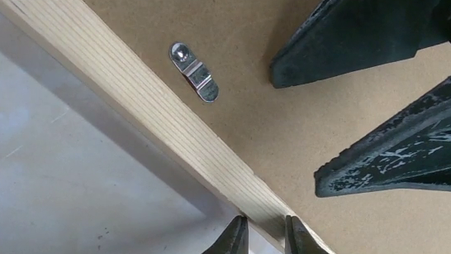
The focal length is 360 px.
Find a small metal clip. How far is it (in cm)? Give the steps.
Position in the image: (191, 67)
Edge pixels: (173, 44), (216, 98)
Apparent size = √((216 - 173)² + (98 - 44)²) = 69 px
True size ≈ 2.4 cm
Distance = focal length × true size / apparent size = 360 × 2.4 / 69 = 12.5 cm
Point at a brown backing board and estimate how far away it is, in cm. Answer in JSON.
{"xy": [410, 237], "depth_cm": 23.1}
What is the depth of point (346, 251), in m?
0.20
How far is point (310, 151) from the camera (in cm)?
16.7
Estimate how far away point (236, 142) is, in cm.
14.4
